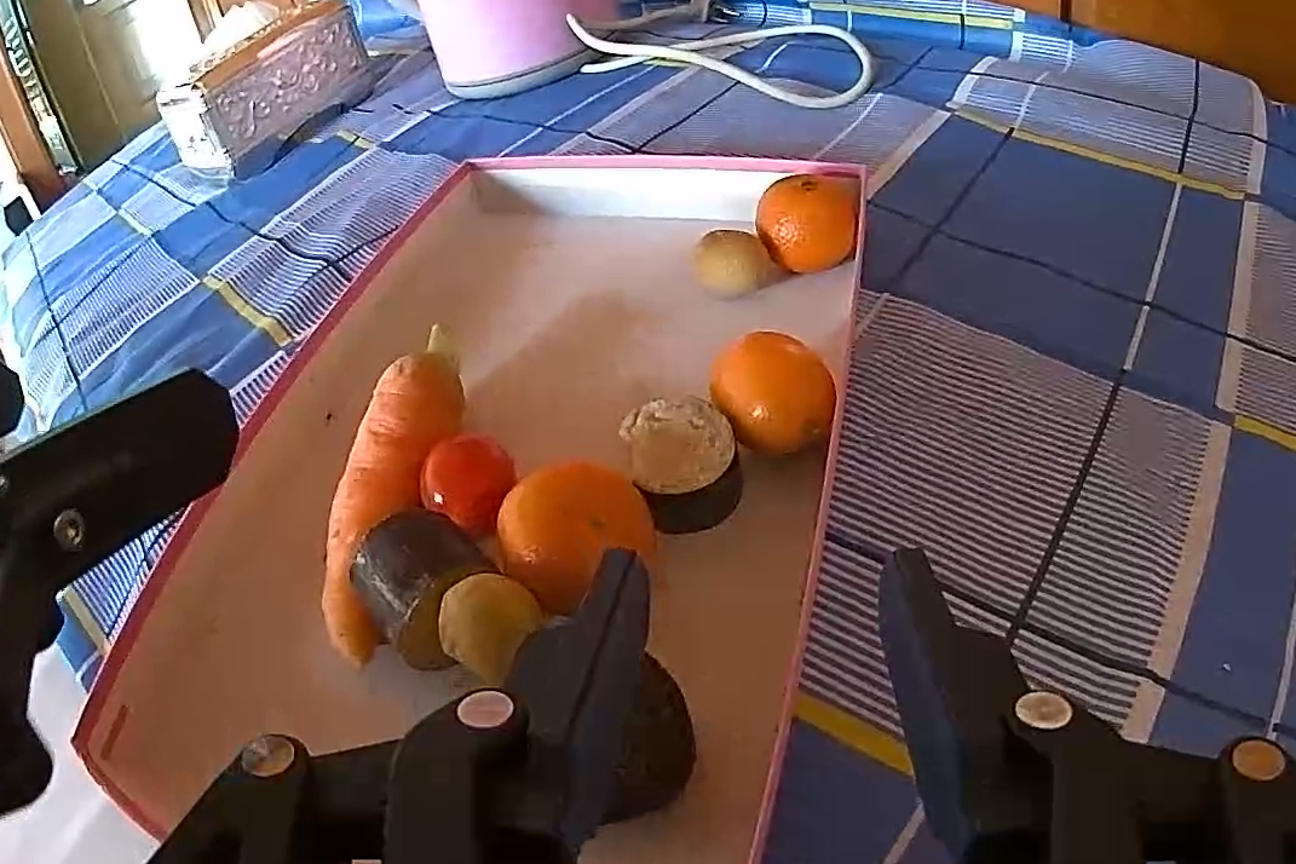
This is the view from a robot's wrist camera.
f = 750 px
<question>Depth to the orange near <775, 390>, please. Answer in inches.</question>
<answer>About 8.1 inches.</answer>
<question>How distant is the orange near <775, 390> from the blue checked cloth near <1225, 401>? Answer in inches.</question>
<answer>About 6.4 inches.</answer>
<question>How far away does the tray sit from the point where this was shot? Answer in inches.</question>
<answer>About 11.4 inches.</answer>
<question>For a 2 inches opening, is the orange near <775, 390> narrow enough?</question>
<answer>Yep.</answer>
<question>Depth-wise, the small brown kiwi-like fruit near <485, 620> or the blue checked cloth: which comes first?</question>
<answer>The small brown kiwi-like fruit.</answer>
